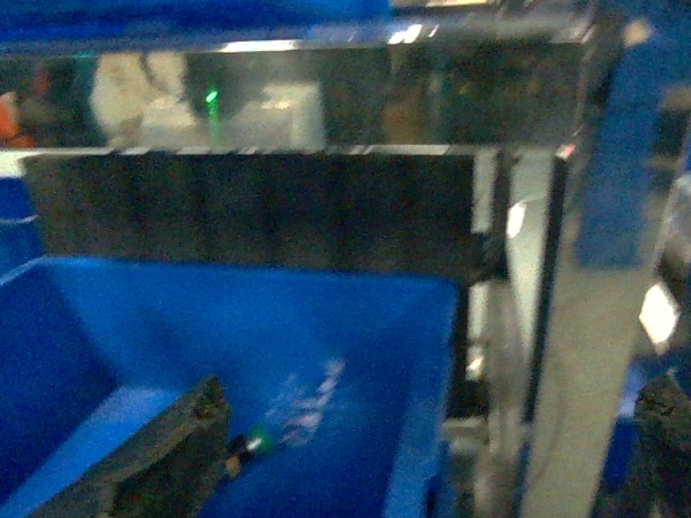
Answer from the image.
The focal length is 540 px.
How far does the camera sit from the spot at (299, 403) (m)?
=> approx. 0.596 m
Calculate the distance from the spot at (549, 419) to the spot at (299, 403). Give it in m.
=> approx. 0.384 m
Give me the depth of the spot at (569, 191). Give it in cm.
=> approx. 19.3 cm
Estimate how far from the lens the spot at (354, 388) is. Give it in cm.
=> approx. 56.9 cm
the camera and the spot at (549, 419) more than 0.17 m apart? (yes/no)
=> yes
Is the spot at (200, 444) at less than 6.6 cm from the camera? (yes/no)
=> no
